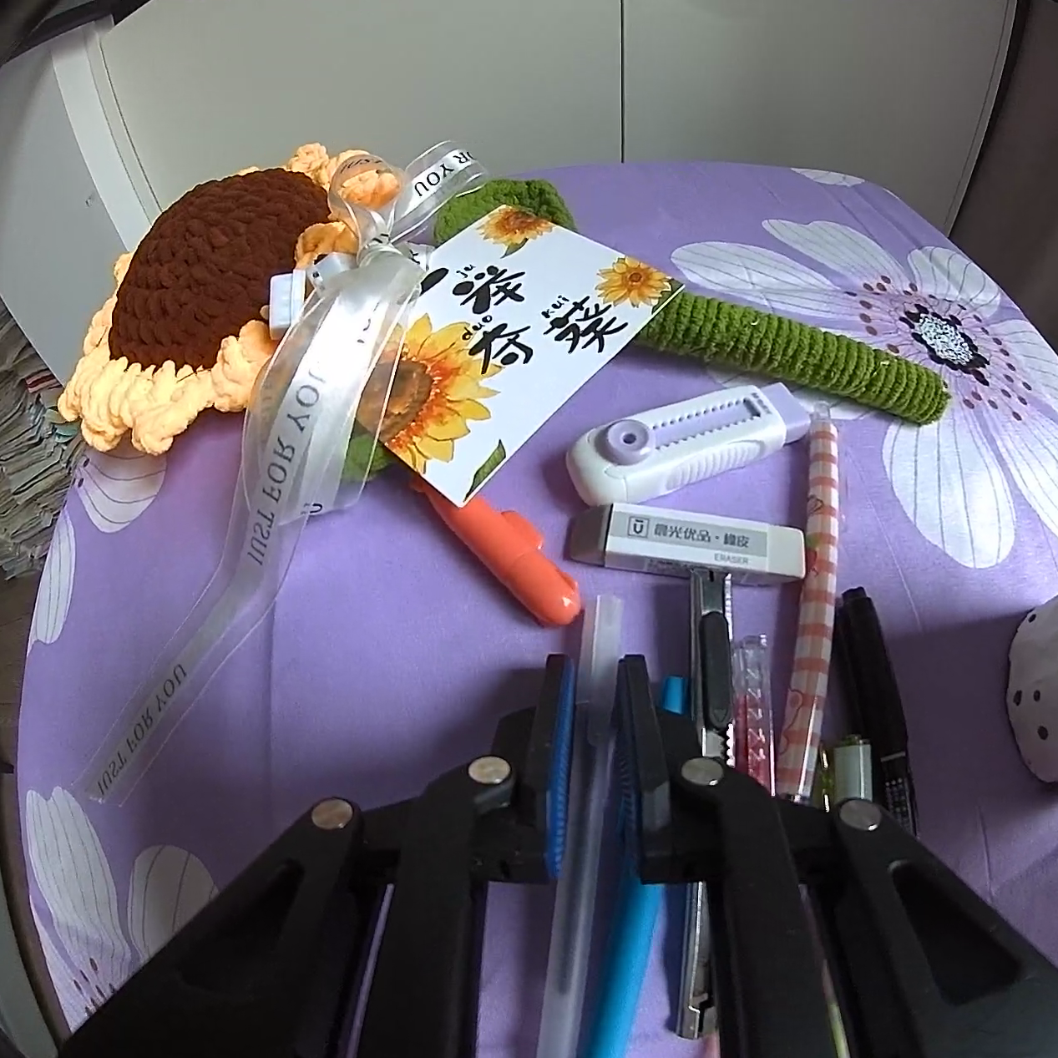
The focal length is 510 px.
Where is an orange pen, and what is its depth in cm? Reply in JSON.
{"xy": [508, 545], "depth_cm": 13.5}
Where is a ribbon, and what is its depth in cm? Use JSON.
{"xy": [332, 361], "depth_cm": 11.7}
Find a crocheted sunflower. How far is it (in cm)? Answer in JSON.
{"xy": [207, 274], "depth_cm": 13.8}
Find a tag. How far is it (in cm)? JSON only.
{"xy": [523, 308], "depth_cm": 15.6}
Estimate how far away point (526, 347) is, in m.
0.151
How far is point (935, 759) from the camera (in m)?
0.112
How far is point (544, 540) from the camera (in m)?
0.147
